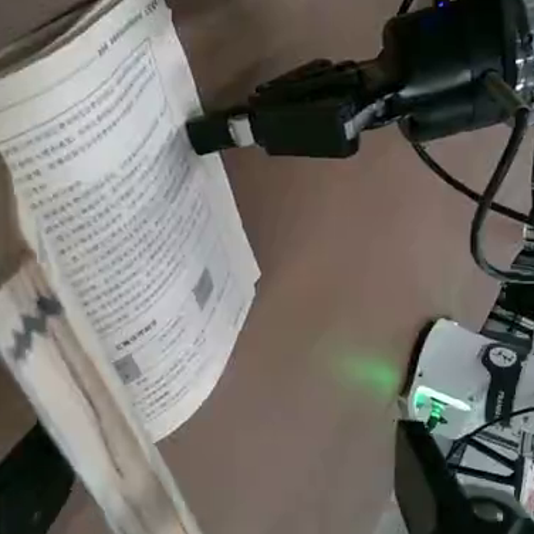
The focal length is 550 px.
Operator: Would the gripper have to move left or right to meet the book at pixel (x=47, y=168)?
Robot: left
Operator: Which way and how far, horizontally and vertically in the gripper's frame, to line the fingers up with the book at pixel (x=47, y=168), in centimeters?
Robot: left 9.1 cm, then up 7.4 cm
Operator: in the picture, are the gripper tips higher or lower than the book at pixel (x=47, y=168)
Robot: lower
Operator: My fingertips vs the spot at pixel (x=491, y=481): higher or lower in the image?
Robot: higher
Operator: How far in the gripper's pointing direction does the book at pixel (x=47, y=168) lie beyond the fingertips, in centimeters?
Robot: about 9.7 cm
